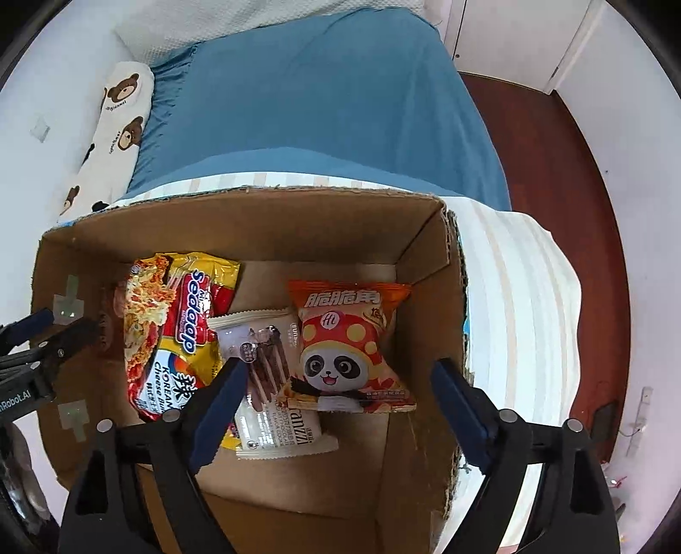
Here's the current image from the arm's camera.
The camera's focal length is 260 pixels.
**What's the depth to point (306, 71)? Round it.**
0.60m

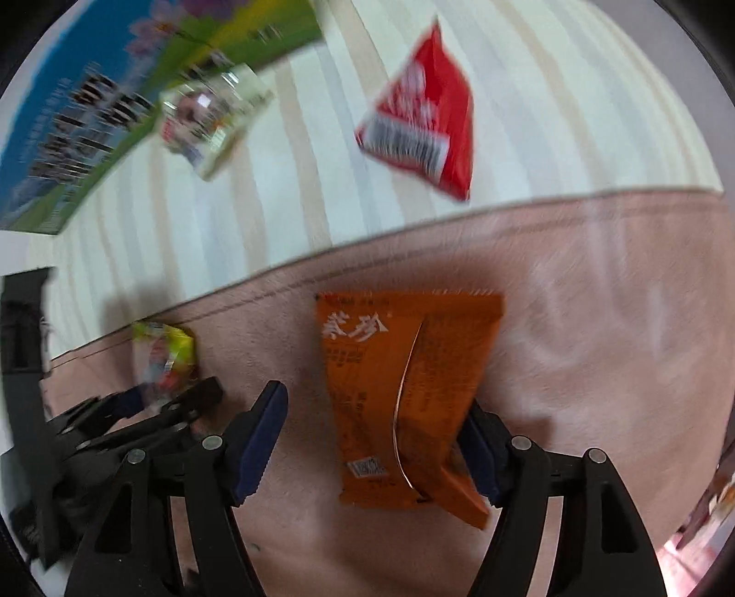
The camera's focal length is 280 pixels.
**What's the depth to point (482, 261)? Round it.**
0.11m

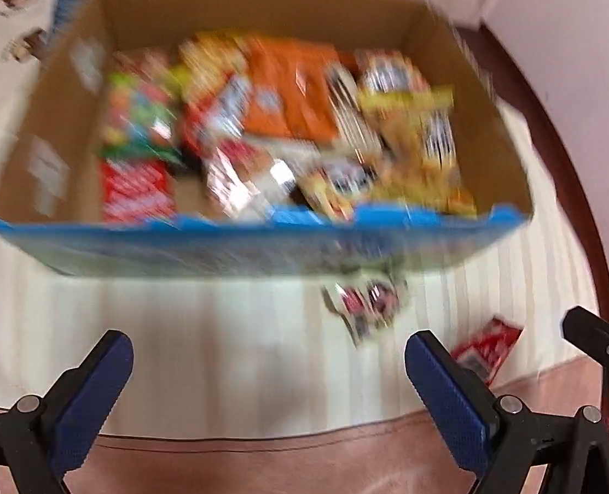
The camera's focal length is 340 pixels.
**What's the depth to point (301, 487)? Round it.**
0.22m

